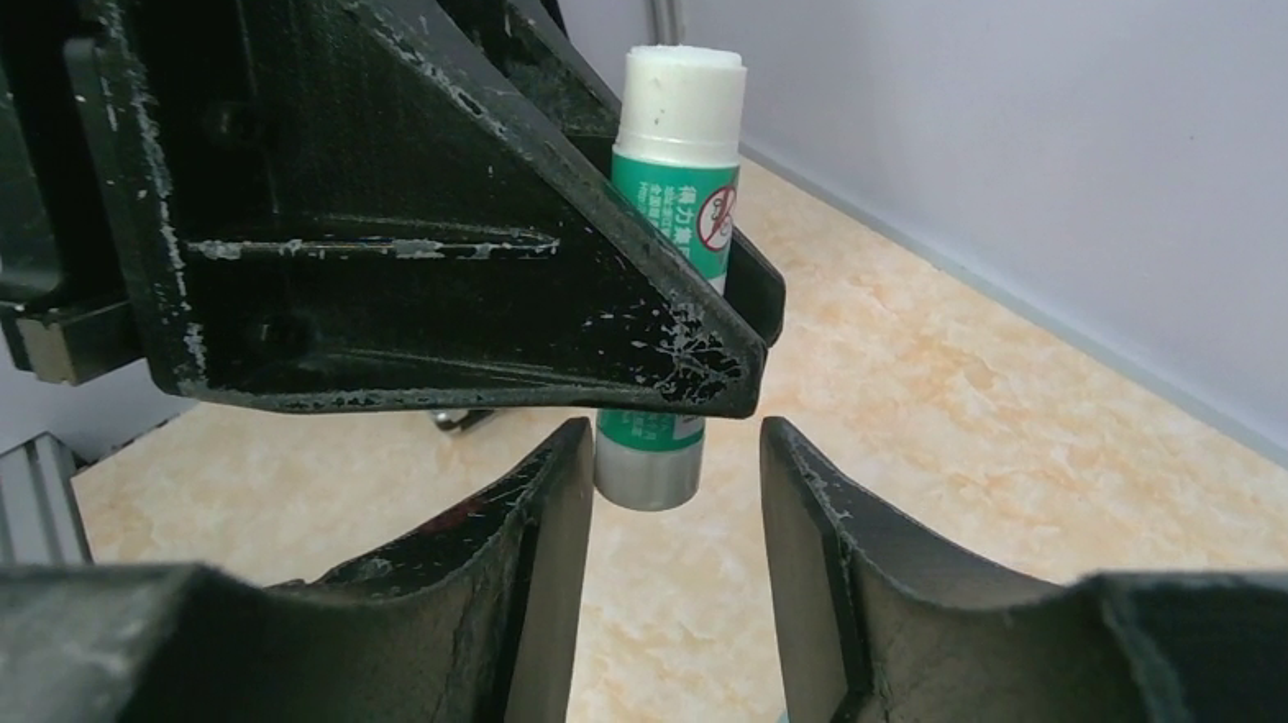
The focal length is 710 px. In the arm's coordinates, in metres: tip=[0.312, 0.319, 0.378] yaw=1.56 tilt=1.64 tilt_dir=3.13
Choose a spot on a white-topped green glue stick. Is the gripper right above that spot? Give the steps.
White-topped green glue stick: pixel (683, 84)
Spot straight below the gripper: (677, 432)
Offset right in the image ≈ 0.006 m
Offset up in the image ≈ 0.003 m
Image right, in the arm's axes = (cos(yaw), sin(yaw)) = (cos(1.56), sin(1.56)) = (0.011, 1.000)
Image up, in the arm's axes = (-sin(yaw), cos(yaw)) = (-1.000, 0.011)
Move = offset right × image right + offset up × image up = 0.006 × (0.011, 1.000) + 0.003 × (-1.000, 0.011) = (-0.003, 0.006) m
Target = tip + move = (0.312, 0.319) + (-0.003, 0.006) = (0.309, 0.325) m
Length of the move = √((-0.003)² + 0.006²) = 0.007 m
Lined up (within 0.02 m)? 0.007 < 0.02, so yes
